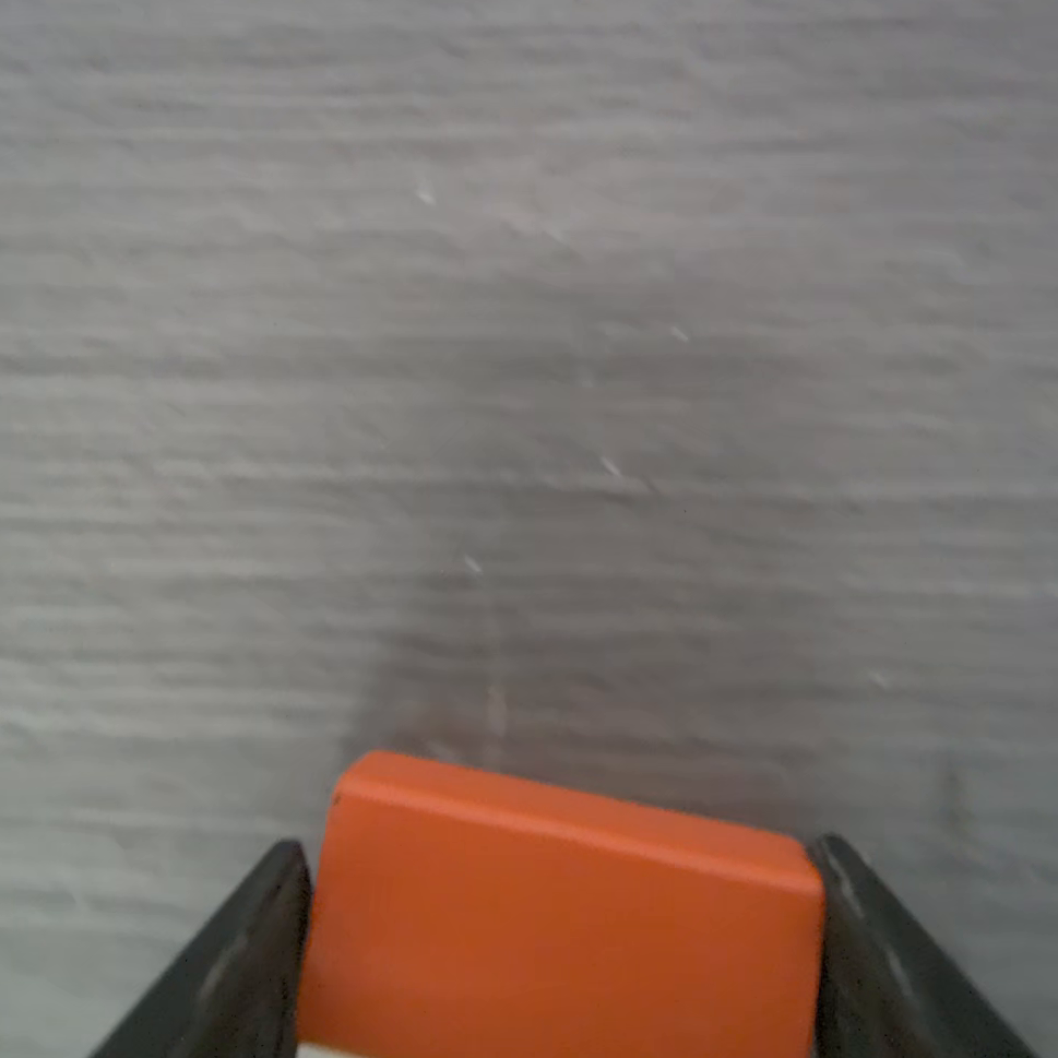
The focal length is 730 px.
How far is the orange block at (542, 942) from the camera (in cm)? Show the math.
Physical size ≈ 5.4 cm
Endpoints: (314, 895), (813, 999)
Apparent size = √((813 − 314)² + (999 − 895)²) = 510 px
Distance = focal length × physical size / apparent size = 730 × 5.4 / 510 = 7.7 cm
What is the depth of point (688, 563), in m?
0.10
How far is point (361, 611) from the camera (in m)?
0.10
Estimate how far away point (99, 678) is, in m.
0.11
